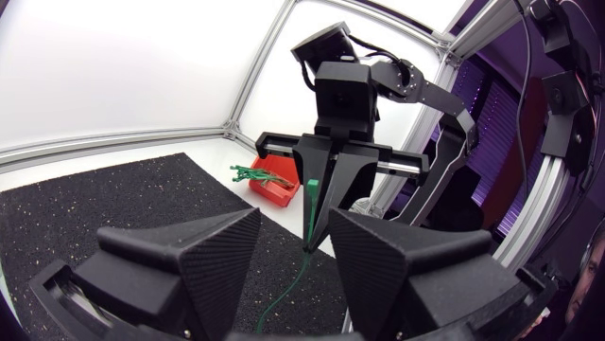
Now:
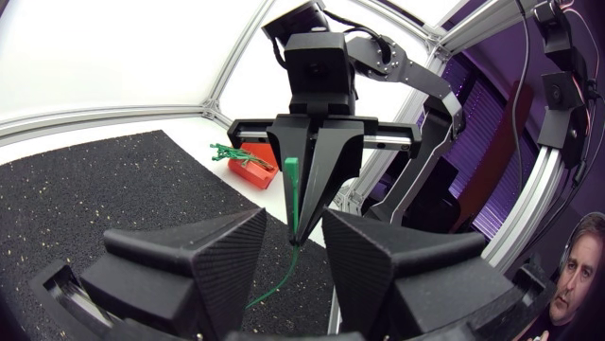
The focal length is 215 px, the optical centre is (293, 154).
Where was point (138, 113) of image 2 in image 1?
[160, 137]
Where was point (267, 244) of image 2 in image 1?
[285, 260]
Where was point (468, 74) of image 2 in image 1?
[484, 76]
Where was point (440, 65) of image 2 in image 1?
[453, 72]
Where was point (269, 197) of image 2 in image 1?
[289, 215]
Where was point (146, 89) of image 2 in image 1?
[167, 114]
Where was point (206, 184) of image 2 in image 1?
[227, 203]
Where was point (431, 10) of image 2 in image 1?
[437, 17]
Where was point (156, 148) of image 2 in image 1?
[179, 170]
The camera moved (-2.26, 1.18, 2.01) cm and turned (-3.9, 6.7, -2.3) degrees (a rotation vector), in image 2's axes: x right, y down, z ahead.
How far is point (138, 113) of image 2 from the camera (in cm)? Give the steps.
Match in image 1: (160, 137)
Lens distortion: too large to triangulate
Depth by eye: about 51.2 cm
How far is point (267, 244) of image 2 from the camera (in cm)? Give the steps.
Match in image 1: (285, 260)
Lens distortion: too large to triangulate
Depth by eye: about 39.8 cm
